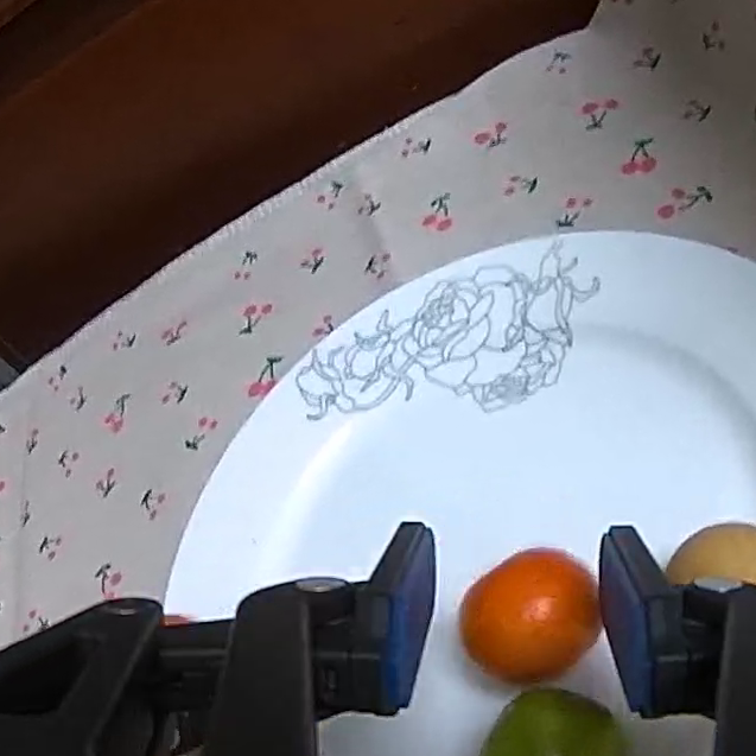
Checking the white plate against the small round tan fruit at (735, 548), the one with less depth is the small round tan fruit.
The breadth of the larger orange is about 3 cm.
The z-distance from the camera to the green fruit at (551, 736) is 16 cm.
The distance between the lens and the larger orange is 18 cm.
